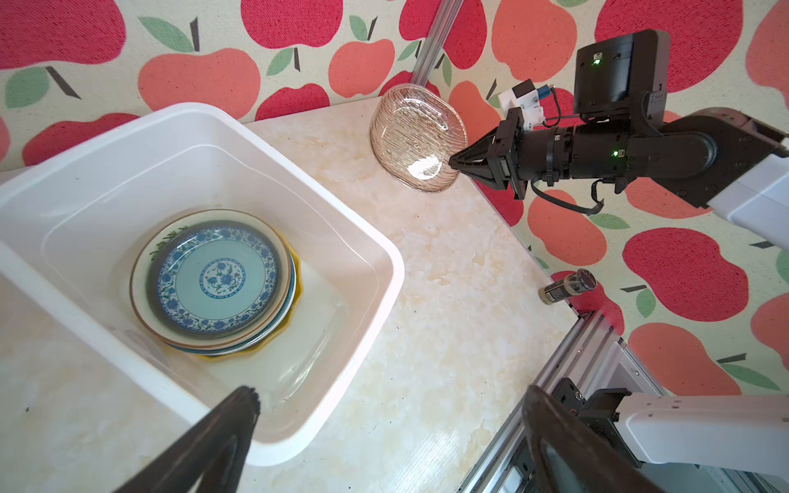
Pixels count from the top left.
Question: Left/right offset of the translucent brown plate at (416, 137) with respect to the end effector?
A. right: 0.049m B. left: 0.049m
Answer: A

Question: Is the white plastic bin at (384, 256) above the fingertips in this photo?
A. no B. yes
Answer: B

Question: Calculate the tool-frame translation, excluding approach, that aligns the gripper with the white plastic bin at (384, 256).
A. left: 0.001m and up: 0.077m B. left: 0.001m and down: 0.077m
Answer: B

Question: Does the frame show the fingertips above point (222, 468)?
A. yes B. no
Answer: A

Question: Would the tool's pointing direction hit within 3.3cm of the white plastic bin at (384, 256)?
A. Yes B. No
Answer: B

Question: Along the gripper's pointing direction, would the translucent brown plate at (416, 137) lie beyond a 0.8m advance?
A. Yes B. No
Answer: B

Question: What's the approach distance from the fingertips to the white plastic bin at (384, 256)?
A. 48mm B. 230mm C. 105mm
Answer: B

